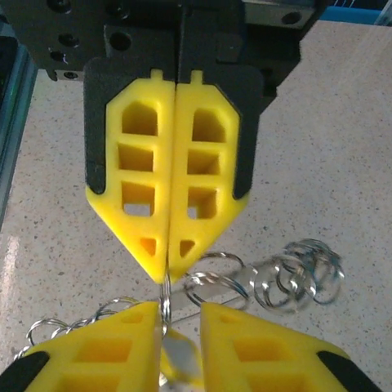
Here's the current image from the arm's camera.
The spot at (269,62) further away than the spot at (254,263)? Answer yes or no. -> no
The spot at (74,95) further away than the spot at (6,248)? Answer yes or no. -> yes
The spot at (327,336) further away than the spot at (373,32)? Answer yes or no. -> no
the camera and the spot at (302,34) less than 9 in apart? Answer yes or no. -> yes
